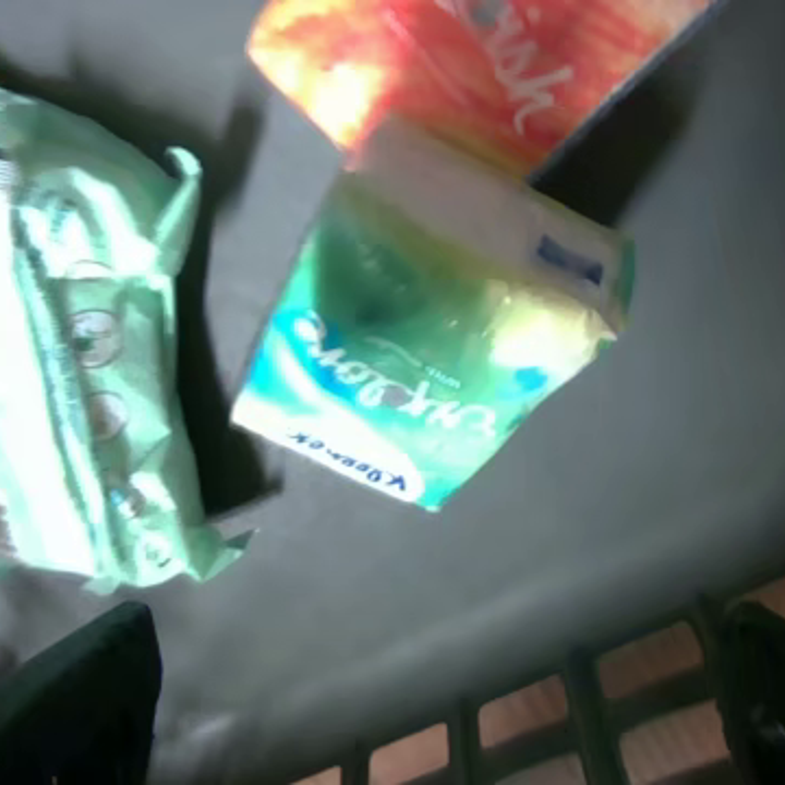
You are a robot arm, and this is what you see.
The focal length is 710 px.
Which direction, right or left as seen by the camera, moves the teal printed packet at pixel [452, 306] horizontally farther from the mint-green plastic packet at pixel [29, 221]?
Right.
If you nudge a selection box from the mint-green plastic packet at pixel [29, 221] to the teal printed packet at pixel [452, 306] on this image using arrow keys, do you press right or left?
Right.
